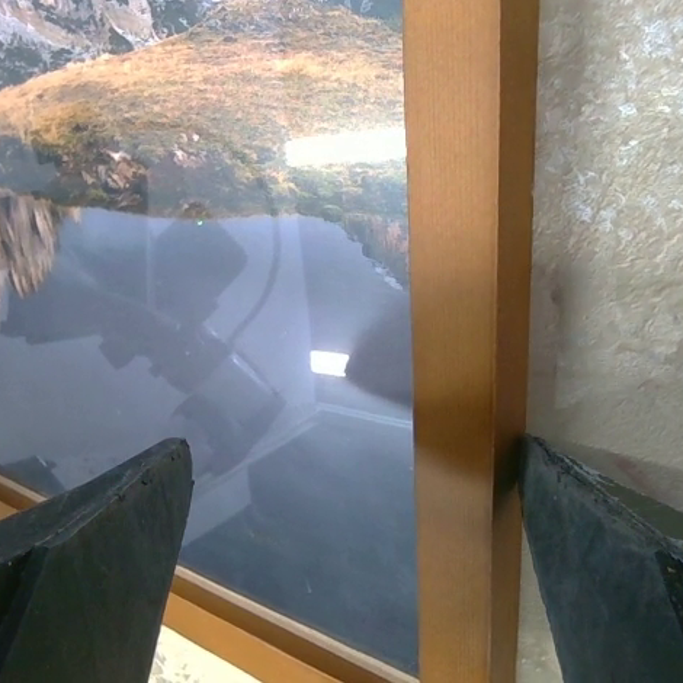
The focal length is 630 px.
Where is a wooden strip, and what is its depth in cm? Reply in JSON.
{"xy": [468, 22], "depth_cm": 11.7}
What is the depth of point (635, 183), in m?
0.12
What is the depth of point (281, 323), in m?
0.18
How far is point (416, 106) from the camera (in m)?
0.12
